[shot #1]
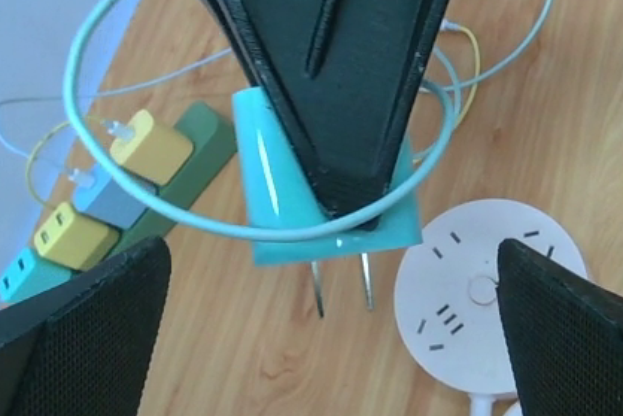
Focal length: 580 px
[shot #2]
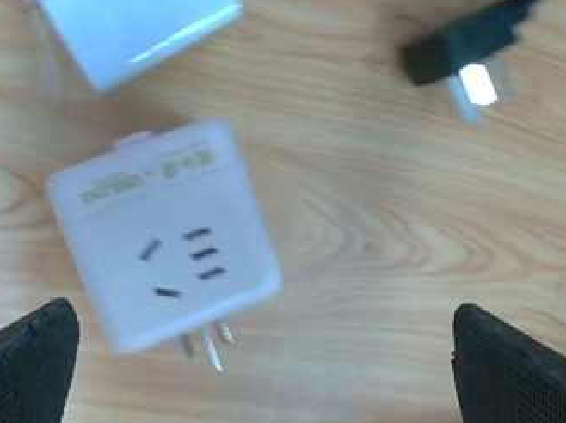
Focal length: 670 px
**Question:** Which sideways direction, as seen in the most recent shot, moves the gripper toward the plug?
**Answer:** left

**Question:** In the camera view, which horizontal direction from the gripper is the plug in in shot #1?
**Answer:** left

